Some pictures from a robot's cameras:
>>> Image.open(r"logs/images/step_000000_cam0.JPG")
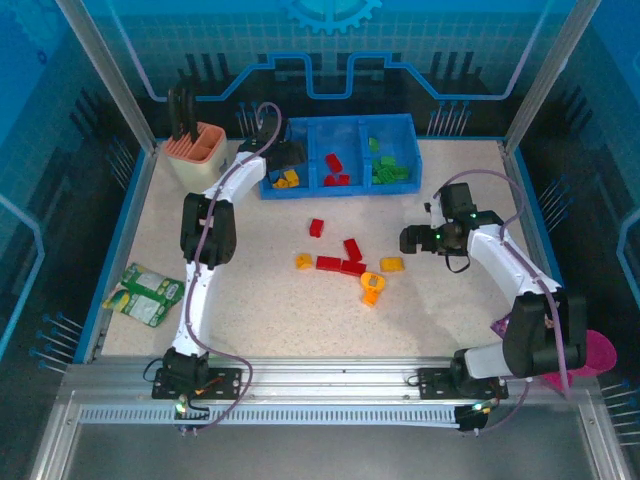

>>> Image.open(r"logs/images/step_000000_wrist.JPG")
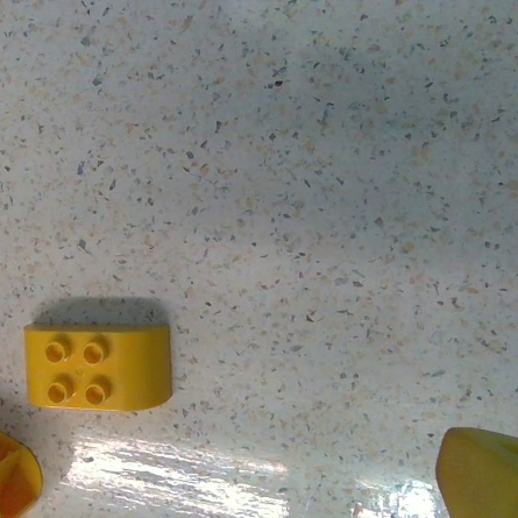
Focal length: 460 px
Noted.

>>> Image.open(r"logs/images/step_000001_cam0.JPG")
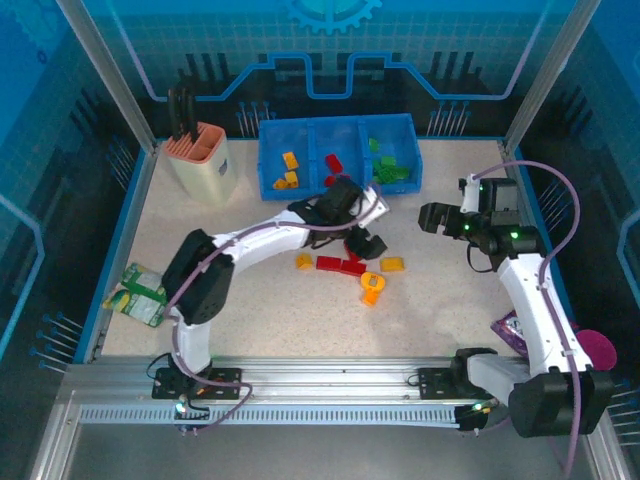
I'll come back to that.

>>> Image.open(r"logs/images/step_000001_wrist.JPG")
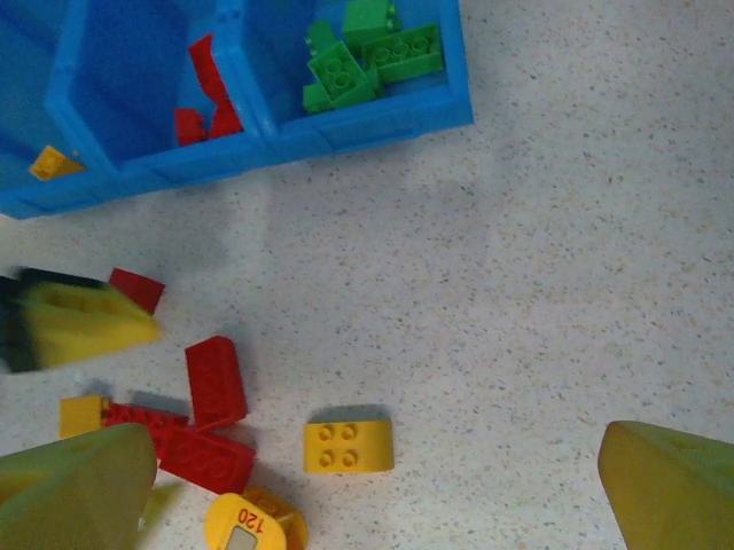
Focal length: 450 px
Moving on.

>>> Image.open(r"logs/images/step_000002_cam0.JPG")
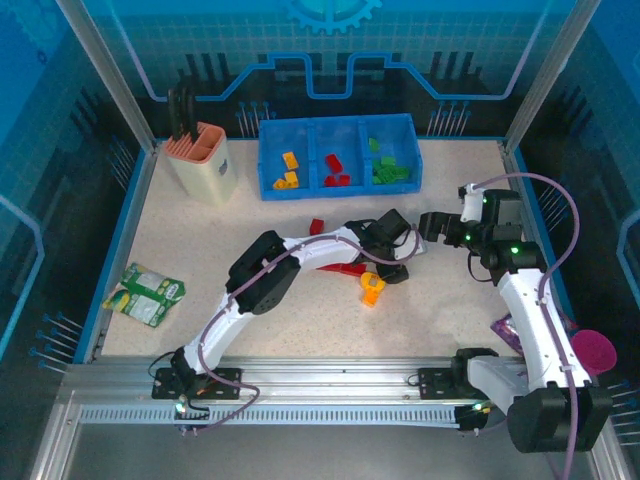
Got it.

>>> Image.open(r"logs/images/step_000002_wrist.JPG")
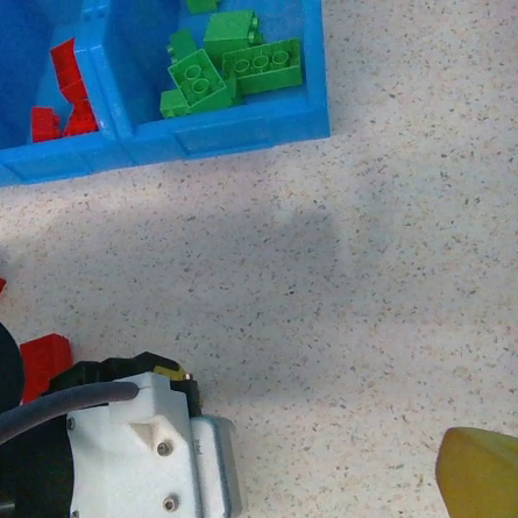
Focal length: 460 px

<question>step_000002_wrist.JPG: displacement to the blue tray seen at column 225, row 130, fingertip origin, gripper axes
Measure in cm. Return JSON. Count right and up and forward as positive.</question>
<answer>{"right_cm": 1.3, "up_cm": 2.7, "forward_cm": 26.8}</answer>
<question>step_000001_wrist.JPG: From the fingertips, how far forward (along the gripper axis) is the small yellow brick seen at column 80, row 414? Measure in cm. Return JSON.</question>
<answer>{"answer_cm": 20.9}</answer>
